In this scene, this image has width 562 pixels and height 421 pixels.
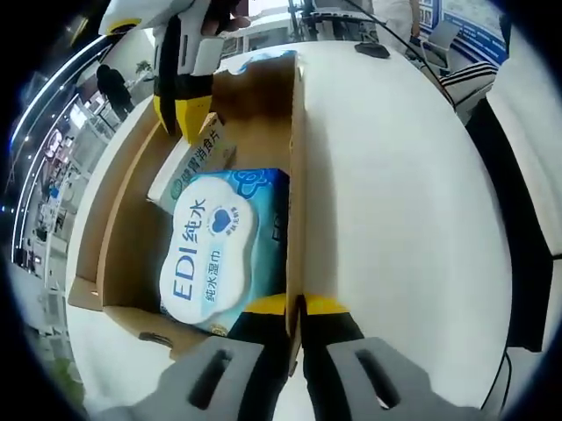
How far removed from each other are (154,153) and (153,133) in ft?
0.077

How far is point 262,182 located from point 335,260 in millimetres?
89

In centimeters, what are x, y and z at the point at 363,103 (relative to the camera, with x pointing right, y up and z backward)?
(10.8, 16.8, -23.2)

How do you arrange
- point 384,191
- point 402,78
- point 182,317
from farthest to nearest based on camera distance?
1. point 402,78
2. point 384,191
3. point 182,317

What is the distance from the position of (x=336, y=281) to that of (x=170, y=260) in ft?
0.439

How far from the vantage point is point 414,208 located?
0.519 feet

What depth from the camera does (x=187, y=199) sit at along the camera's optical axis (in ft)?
0.428

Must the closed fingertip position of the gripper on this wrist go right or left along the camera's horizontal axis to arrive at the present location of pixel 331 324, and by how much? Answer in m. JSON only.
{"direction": "right", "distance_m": 0.020}

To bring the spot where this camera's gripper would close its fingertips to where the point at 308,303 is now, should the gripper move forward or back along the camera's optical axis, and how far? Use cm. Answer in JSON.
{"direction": "back", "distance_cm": 3.0}

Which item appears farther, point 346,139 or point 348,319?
point 346,139

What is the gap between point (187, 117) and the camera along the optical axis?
11.7 centimetres

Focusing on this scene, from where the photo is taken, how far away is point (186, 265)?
4.31 inches

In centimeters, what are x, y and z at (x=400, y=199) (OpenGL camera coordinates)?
(11.0, 1.5, -16.5)

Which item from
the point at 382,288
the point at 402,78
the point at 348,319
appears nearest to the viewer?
the point at 348,319

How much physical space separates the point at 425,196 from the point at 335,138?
0.416ft

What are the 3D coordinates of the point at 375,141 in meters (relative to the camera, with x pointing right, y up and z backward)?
(0.102, 0.089, -0.199)

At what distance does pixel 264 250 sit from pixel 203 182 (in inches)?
2.91

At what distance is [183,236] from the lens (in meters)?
0.118

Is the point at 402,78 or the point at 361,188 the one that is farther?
the point at 402,78

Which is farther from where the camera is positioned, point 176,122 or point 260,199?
point 176,122

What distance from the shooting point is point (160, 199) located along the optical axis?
0.133 m

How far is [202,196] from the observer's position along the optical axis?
0.129m

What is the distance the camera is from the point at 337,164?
0.194m

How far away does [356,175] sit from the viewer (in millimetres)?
184

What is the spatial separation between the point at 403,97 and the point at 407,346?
351 millimetres

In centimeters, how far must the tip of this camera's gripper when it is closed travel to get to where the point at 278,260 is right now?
1.9

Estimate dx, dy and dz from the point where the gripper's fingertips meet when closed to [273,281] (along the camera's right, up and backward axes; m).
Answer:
(-0.010, 0.006, 0.006)
